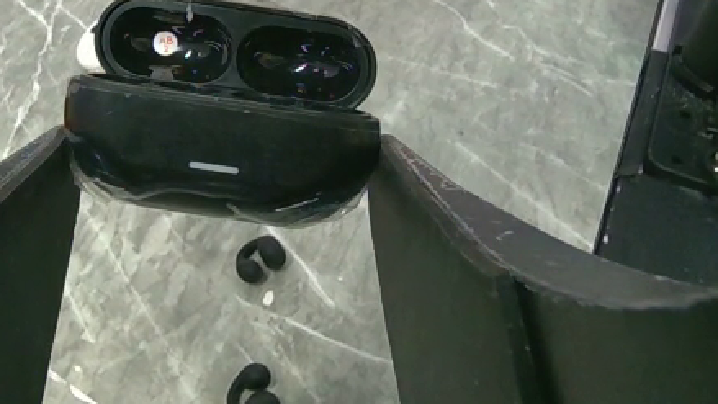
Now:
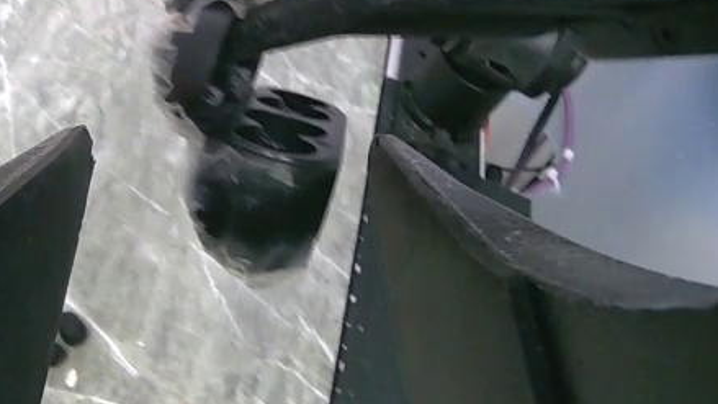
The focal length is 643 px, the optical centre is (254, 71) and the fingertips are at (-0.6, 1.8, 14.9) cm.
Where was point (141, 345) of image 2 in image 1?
[340, 280]
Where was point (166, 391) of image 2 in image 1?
[362, 327]
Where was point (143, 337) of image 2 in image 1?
[343, 273]
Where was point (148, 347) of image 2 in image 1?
[347, 283]
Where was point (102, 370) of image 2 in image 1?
[298, 296]
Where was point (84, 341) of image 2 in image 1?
[283, 266]
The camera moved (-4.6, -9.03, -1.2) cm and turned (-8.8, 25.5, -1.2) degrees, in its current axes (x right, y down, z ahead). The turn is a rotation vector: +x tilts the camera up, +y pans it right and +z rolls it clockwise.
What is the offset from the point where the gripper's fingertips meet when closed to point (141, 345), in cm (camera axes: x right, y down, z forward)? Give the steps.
In image 1: (340, 280)
Lens distortion: small
With the camera's turn undone = (340, 280) rotated by (8.8, -25.5, 1.2) degrees = (45, 179)
Parallax in y = 179 - 345 = -166 px
Pixels from centre = 179 - 71 = 108 px
Depth = (focal length · move down - pixels from centre · move ahead) / parallax = (643 · (-9.03) - 108 · (-1.2)) / (-166) = (-5806.29 - (-129.6)) / (-166) = -5676.69 / (-166) = 34.2 cm
Right of the camera ≈ -6.1 cm
Down from the camera ≈ 14.7 cm
From the fingertips = (right, down, depth) - fingertips = (-6.1, 14.7, 34.2) - (-0.6, 1.8, 14.9) = (-5.5, 12.9, 19.3) cm
Between the fingers? no
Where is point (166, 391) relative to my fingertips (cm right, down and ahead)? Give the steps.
In image 1: (362, 327)
Lens distortion: small
With the camera's turn undone = (362, 327) rotated by (8.8, -25.5, 1.2) degrees = (67, 221)
Parallax in y = 221 - 391 = -170 px
Pixels from centre = 221 - 71 = 150 px
Depth = (focal length · move down - pixels from centre · move ahead) / parallax = (643 · (-9.03) - 150 · (-1.2)) / (-170) = (-5806.29 - (-180)) / (-170) = -5626.29 / (-170) = 33.1 cm
Right of the camera ≈ -4.6 cm
Down from the camera ≈ 16.7 cm
From the fingertips = (right, down, depth) - fingertips = (-4.6, 16.7, 33.1) - (-0.6, 1.8, 14.9) = (-4.0, 14.9, 18.2) cm
Between the fingers? no
